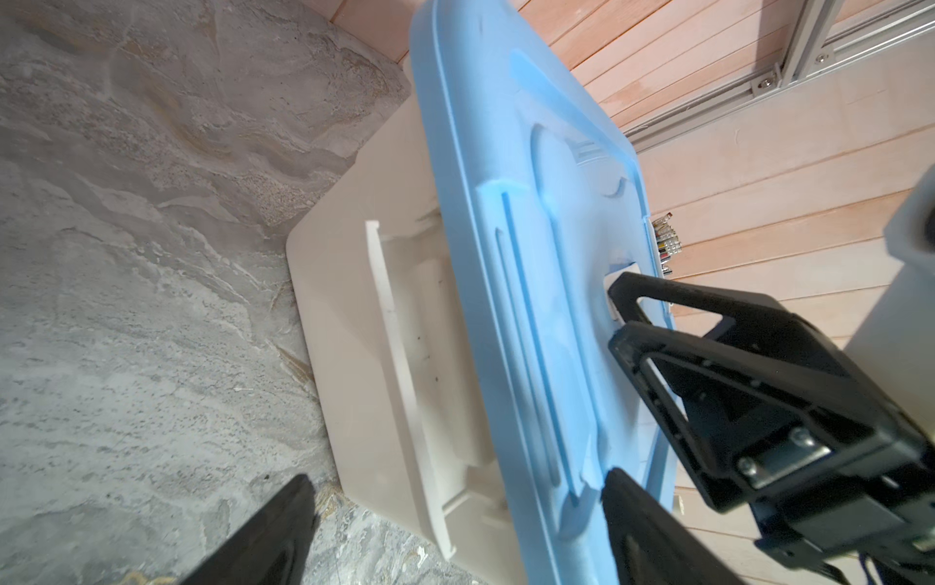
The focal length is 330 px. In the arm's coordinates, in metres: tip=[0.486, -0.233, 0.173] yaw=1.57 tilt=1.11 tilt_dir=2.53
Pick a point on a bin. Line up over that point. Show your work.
Bin: at (453, 257)
Where the gripper would land: (249, 464)
Gap right in the image ≈ -0.012 m (measured parallel to the ground, though from here the point appears right of the landing spot)
Gap up in the image ≈ 0.062 m
Image right, in the arm's axes = (cos(yaw), sin(yaw)) = (cos(1.57), sin(1.57)) = (0.001, 1.000)
Image up, in the arm's axes = (-sin(yaw), cos(yaw)) = (-1.000, 0.001)
Move = gap right × image right + gap up × image up = -0.012 × (0.001, 1.000) + 0.062 × (-1.000, 0.001) = (-0.062, -0.012) m
Target = tip + move = (0.486, -0.233) + (-0.062, -0.012) = (0.424, -0.245) m
Length of the move = √((-0.062)² + (-0.012)²) = 0.063 m
Lined up already (within 0.02 m)? 0.063 ≥ 0.02, so no
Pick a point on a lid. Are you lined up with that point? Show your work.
Lid: at (533, 159)
Where the gripper would land: (249, 464)
Gap right in the image ≈ 0.018 m
Gap up in the image ≈ 0.109 m
Image right, in the arm's axes = (cos(yaw), sin(yaw)) = (cos(1.57), sin(1.57)) = (0.001, 1.000)
Image up, in the arm's axes = (-sin(yaw), cos(yaw)) = (-1.000, 0.001)
Move = gap right × image right + gap up × image up = 0.018 × (0.001, 1.000) + 0.109 × (-1.000, 0.001) = (-0.109, 0.018) m
Target = tip + move = (0.486, -0.233) + (-0.109, 0.018) = (0.377, -0.215) m
Length of the move = √((-0.109)² + 0.018²) = 0.110 m
Lined up (within 0.02 m)? 0.110 ≥ 0.02, so no
